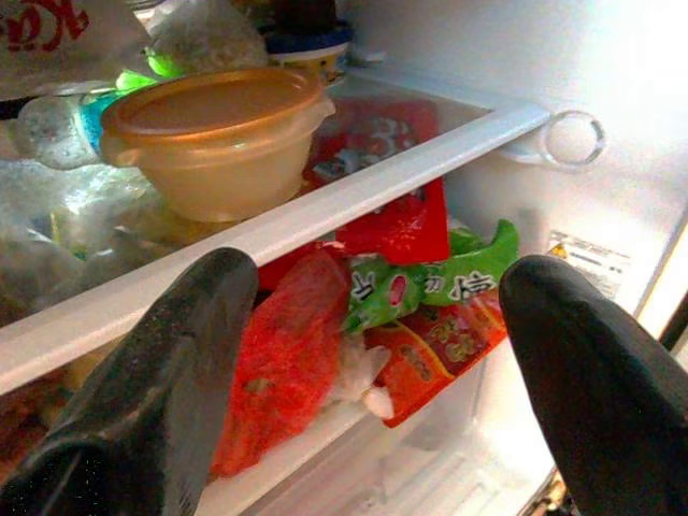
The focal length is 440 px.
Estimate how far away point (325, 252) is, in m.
0.35
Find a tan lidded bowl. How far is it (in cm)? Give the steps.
Location: (214, 130)
Opposite edges: (106, 162), (312, 138)
Span in the image = √((312 − 106)² + (162 − 138)²) = 207 px
Real span ≈ 11.1 cm
Distance from the camera = focal length × real span ÷ span in the image = 440 × 11.1 ÷ 207 = 23.6 cm
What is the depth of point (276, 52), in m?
0.46
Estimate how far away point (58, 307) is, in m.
0.19
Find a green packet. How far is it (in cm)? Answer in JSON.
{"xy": [430, 281], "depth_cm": 37.3}
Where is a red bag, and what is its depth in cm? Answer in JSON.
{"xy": [290, 366], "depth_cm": 32.7}
